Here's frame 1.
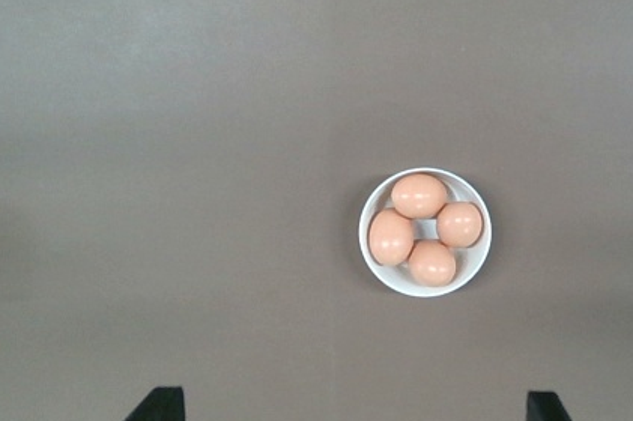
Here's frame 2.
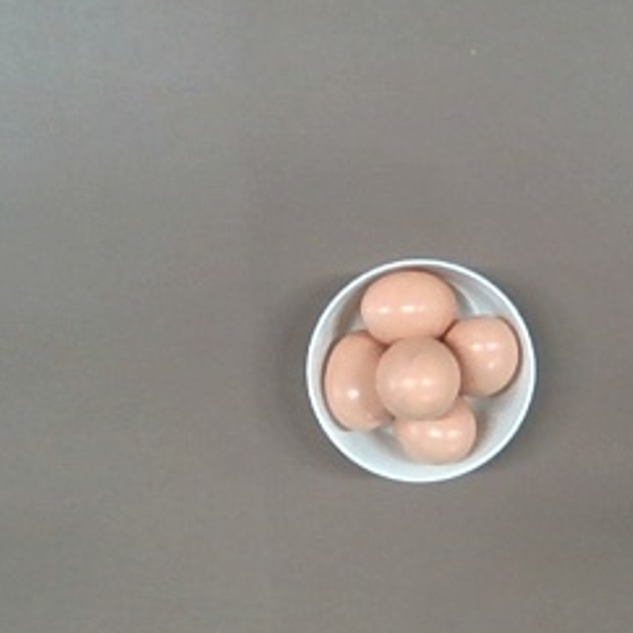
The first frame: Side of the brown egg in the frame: right.
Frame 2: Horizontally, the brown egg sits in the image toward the right.
